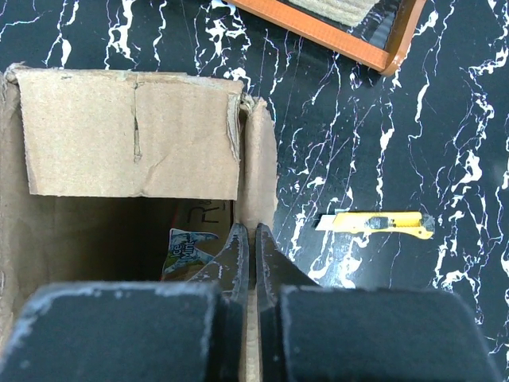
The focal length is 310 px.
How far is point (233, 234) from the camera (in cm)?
13.2
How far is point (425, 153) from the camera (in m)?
0.385
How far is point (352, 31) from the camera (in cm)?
36.6
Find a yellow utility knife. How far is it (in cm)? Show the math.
Position in the image: (417, 224)
Opposite edges: (321, 217), (433, 226)
Apparent span = √((433 − 321)² + (226 − 217)²) = 112 px
True span ≈ 14.1 cm
Depth = focal length × true span / apparent span = 310 × 14.1 / 112 = 39.0 cm
